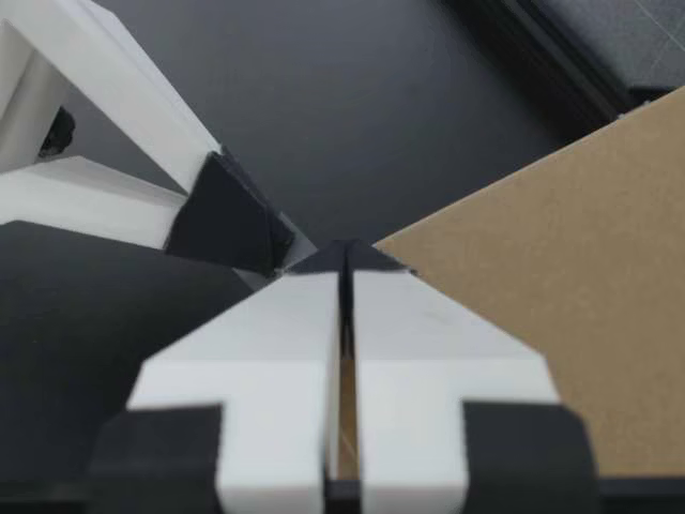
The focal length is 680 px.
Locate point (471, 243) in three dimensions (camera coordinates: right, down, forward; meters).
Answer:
(0.031, -0.006, 0.162)

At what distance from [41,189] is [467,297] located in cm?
9.3

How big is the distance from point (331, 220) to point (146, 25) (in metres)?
0.16

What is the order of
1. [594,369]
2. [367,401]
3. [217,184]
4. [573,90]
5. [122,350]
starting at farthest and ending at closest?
[573,90], [122,350], [594,369], [217,184], [367,401]

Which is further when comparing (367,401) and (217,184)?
(217,184)

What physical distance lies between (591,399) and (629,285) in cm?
2.9

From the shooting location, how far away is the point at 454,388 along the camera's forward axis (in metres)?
0.06

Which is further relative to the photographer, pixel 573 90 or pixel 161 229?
pixel 573 90

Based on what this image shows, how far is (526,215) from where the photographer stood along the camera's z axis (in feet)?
0.54

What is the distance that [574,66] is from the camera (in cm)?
34.8

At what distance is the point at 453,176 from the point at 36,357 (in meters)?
0.21

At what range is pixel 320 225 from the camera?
1.060ft

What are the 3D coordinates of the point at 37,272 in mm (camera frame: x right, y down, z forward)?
(-136, 3, 307)

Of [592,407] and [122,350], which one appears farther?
[122,350]

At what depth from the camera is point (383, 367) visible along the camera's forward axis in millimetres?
66

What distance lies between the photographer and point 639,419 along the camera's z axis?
0.15m

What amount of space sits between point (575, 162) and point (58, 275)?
232 millimetres

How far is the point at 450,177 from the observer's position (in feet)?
1.11

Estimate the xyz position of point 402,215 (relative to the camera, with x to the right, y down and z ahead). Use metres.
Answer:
(0.030, -0.025, 0.327)

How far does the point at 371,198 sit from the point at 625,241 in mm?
179

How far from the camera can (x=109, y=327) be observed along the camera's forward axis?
296 millimetres

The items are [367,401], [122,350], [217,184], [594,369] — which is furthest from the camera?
[122,350]

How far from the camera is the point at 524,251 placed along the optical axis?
161 millimetres
